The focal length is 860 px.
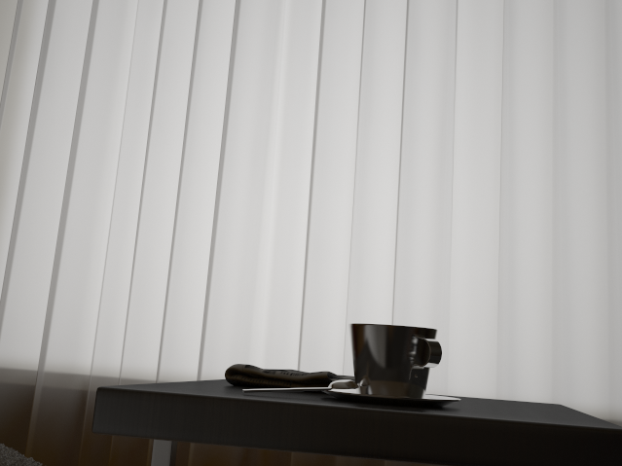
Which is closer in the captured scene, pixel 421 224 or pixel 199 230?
pixel 421 224

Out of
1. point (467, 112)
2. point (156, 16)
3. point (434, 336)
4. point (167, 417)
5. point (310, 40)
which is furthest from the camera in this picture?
point (156, 16)

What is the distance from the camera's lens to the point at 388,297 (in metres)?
1.94

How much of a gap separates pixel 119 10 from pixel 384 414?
1.72 metres

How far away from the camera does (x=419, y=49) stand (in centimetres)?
197

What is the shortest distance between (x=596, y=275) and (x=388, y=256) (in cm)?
44

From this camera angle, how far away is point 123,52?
88.7 inches

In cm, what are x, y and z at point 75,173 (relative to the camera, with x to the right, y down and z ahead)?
(-60, -15, 219)

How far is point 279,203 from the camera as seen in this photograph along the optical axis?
6.67ft

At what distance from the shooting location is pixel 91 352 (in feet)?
7.07

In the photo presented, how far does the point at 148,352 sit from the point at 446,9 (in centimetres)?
107

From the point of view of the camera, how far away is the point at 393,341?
91cm

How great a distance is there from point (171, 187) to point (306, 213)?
0.36 metres

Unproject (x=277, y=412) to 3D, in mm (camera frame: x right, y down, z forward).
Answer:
(-31, 166, 823)

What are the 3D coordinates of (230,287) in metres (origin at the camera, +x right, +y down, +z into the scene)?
(-0.19, 0.13, 2.02)

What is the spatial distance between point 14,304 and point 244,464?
2.36 ft

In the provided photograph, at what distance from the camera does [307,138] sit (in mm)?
2052

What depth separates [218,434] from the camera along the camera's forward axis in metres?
0.83

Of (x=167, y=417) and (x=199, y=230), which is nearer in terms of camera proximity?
(x=167, y=417)

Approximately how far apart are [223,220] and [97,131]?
441 millimetres

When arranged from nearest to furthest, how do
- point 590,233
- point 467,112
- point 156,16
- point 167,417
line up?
point 167,417 < point 590,233 < point 467,112 < point 156,16

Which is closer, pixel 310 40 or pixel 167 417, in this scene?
pixel 167 417

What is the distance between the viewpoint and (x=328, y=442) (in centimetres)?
81
